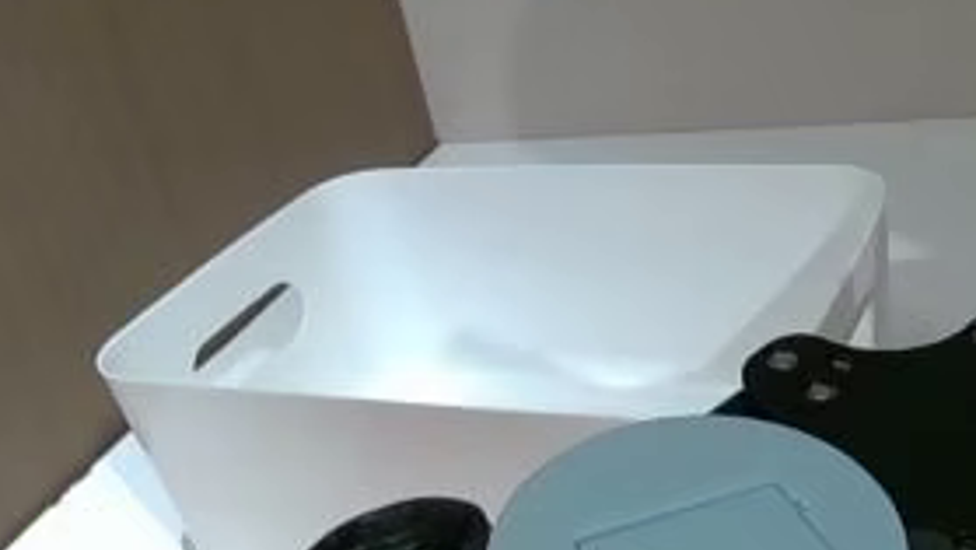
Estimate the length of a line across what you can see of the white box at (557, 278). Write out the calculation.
Actual span ≈ 29.9 cm
Opposite edges: (157, 468), (790, 169)
Span in pixels = √((790 − 157)² + (468 − 169)²) = 700 px
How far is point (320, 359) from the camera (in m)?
0.685
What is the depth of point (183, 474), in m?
0.553
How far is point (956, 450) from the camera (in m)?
0.211
